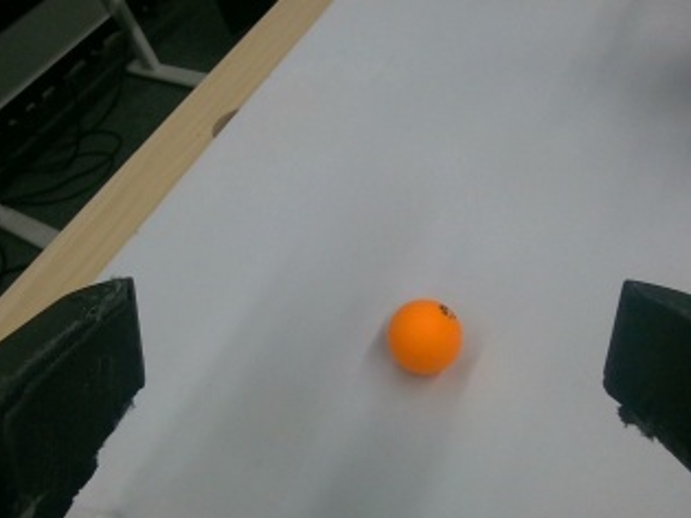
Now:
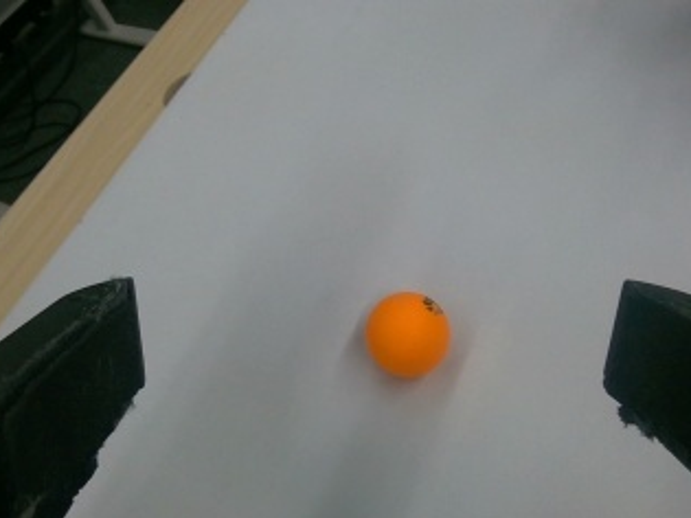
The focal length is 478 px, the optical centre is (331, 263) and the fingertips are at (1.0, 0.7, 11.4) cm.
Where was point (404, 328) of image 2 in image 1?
[422, 331]
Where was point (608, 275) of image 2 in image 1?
[610, 287]
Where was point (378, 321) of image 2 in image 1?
[398, 325]
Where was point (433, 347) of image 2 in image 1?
[447, 348]
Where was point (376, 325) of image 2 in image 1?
[396, 329]
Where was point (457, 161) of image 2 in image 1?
[473, 189]
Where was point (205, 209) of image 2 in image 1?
[245, 228]
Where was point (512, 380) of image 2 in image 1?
[518, 382]
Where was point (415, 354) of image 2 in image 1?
[431, 354]
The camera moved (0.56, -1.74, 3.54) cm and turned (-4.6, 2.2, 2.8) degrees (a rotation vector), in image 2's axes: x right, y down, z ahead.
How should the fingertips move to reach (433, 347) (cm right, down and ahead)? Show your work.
Match in image 1: (447, 348)
Lens distortion: small
Corrected for the turn = (447, 348) rotated by (4.6, -2.2, -2.8) degrees = (430, 303)
Shift in y = 303 - 347 = -44 px
Pixels from centre = 303 - 263 = 40 px
Depth = (focal length * move down - pixels from centre * move ahead) / shift = (478 * (-1.74) - 40 * 3.54) / (-44) = (-831.72 - 141.6) / (-44) = -973.32 / (-44) = 22.1 cm
Right of the camera = (x - centre x) * depth / focal length = (433 - 331) * 22.1 / 478 = 4.7 cm
Down from the camera = (y - centre y) * depth / focal length = (347 - 263) * 22.1 / 478 = 3.9 cm
Offset = (right, down, depth) - fingertips = (4.7, 3.9, 22.1) - (1.0, 0.7, 11.4) = (3.7, 3.2, 10.7) cm
If I closed now, would that point be between the fingertips? no
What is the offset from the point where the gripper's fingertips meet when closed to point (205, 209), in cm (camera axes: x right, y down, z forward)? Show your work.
Match in image 1: (245, 228)
Lens distortion: small, but the point shifts too little to triangulate reliably
Depth ~ 32.5 cm
Right of the camera = (x - centre x) * depth / focal length = (205 - 331) * 32.5 / 478 = -8.6 cm
Down from the camera = (y - centre y) * depth / focal length = (209 - 263) * 32.5 / 478 = -3.7 cm
Offset = (right, down, depth) - fingertips = (-8.6, -3.7, 32.5) - (1.0, 0.7, 11.4) = (-9.6, -4.4, 21.1) cm
If I closed now, would that point be between the fingertips? no
